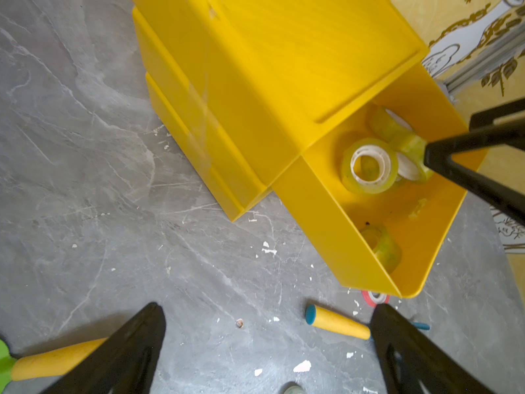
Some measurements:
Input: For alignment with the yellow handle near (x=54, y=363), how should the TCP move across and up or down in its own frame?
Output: left by 7.9 inches, then down by 5.7 inches
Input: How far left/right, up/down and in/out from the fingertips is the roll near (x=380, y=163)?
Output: right by 4.3 inches, then up by 0.6 inches, then forward by 5.3 inches
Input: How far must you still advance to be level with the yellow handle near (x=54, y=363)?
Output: 2.2 inches
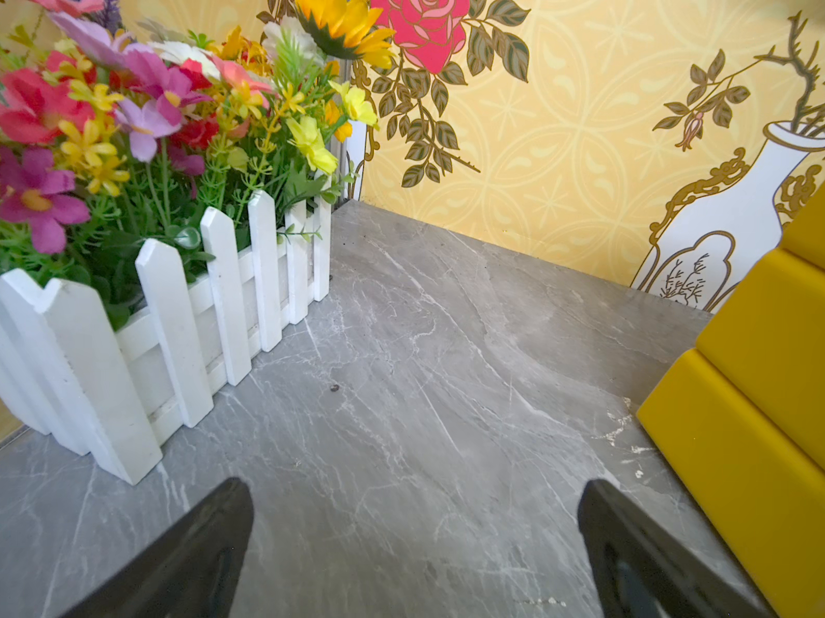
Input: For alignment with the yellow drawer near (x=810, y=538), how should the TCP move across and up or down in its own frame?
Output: right by 8.2 inches, then down by 3.8 inches
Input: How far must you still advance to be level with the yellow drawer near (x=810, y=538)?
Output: 1.8 inches
